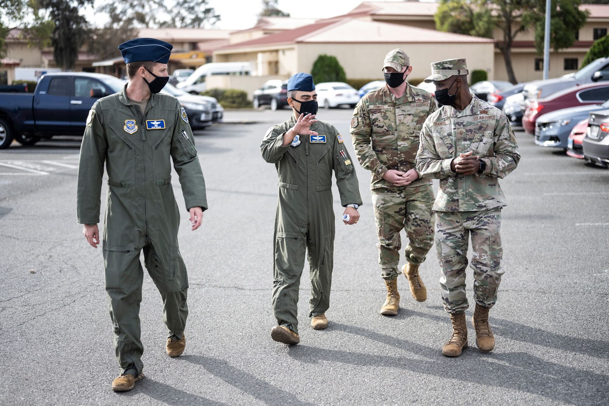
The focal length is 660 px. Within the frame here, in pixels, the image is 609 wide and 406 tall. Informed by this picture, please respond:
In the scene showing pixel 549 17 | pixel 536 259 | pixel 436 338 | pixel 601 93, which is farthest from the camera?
pixel 549 17

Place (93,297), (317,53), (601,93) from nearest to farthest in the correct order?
(93,297)
(601,93)
(317,53)

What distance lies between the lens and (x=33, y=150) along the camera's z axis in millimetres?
17109

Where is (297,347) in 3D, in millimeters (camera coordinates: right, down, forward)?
(-47, 1048, 4754)

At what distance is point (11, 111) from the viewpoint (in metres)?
16.9

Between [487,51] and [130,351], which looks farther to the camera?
[487,51]

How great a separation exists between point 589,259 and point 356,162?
332 inches

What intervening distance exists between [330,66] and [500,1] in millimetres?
14224

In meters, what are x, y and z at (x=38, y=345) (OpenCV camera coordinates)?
(-1.94, 1.04, 4.80)

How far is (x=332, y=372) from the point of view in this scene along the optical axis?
4.32 meters

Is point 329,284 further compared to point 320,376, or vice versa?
point 329,284

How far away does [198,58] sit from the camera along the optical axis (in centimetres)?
5966

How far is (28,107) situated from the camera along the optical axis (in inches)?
667

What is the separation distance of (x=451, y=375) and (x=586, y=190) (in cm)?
778

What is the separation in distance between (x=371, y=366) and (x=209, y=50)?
6302 cm

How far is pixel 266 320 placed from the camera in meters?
5.31

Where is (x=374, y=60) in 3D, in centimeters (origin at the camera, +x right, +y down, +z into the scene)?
(469, -961, 4434)

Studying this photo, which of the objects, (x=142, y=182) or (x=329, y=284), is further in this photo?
(x=329, y=284)

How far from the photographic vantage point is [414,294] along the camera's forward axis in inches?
226

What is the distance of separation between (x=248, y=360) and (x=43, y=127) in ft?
47.4

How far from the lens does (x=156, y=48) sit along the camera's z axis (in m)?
4.28

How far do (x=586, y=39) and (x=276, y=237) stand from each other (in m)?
58.7

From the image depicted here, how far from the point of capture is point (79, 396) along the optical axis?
13.1ft
